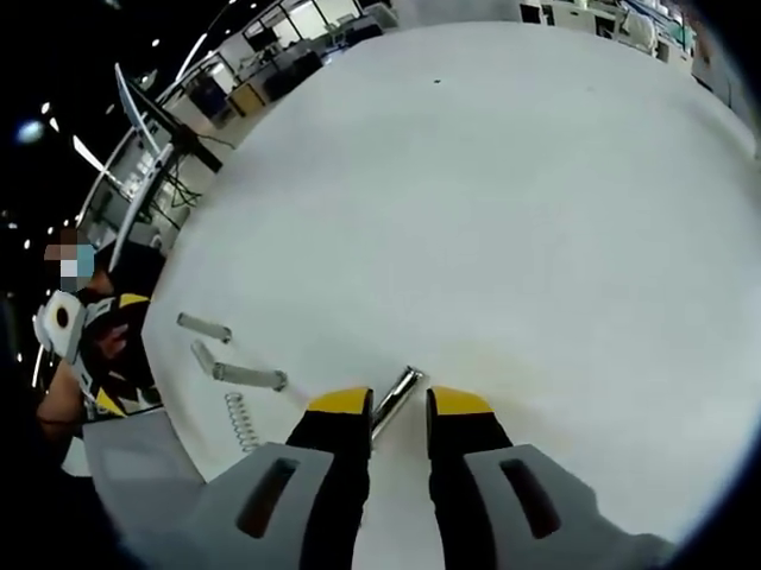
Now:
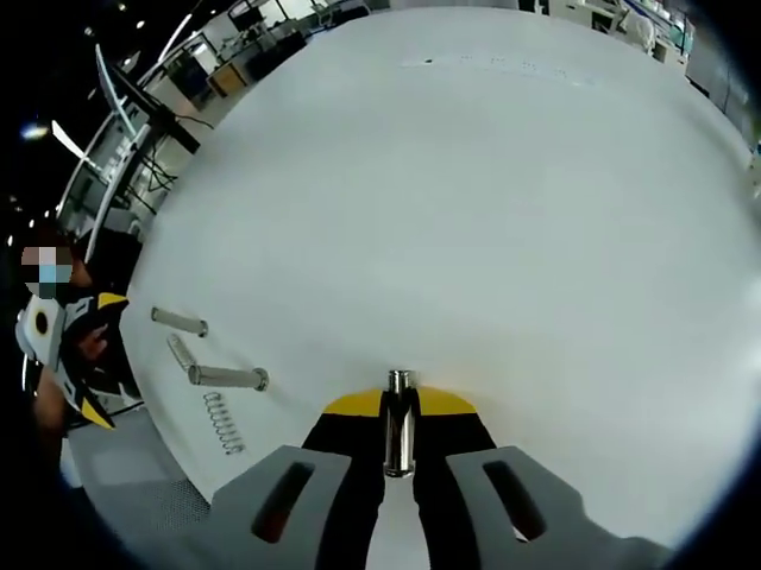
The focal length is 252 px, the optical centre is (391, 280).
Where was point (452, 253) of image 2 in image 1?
[460, 260]
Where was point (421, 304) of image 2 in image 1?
[431, 308]
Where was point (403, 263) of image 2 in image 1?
[415, 270]
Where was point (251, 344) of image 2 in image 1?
[272, 348]
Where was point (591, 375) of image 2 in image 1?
[598, 375]
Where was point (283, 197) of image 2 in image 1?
[304, 212]
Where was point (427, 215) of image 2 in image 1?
[437, 226]
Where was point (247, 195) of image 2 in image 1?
[270, 210]
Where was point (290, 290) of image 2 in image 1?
[310, 298]
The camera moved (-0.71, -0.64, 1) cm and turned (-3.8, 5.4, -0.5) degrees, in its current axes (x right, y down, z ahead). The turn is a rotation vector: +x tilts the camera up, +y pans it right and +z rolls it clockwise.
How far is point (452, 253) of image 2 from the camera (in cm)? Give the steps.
Same point in image 1: (460, 260)
Lens distortion: small
Without the rotation = (460, 260) rotated by (3.8, -5.4, 0.5) degrees = (436, 244)
Parallax in x = 436 - 452 = -16 px
Pixels from centre = 436 - 391 = 45 px
Depth = (focal length · move right - pixels from centre · move ahead) / parallax = (252 · (-0.71) - 45 · 1) / (-16) = (-178.92 - 45) / (-16) = -223.92 / (-16) = 14.0 cm
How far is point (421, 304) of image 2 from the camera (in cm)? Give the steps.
Same point in image 1: (431, 308)
Lens distortion: small
Without the rotation = (431, 308) rotated by (3.8, -5.4, 0.5) degrees = (407, 291)
Parallax in x = 407 - 421 = -14 px
Pixels from centre = 407 - 391 = 16 px
Depth = (focal length · move right - pixels from centre · move ahead) / parallax = (252 · (-0.71) - 16 · 1) / (-14) = (-178.92 - 16) / (-14) = -194.92 / (-14) = 13.9 cm
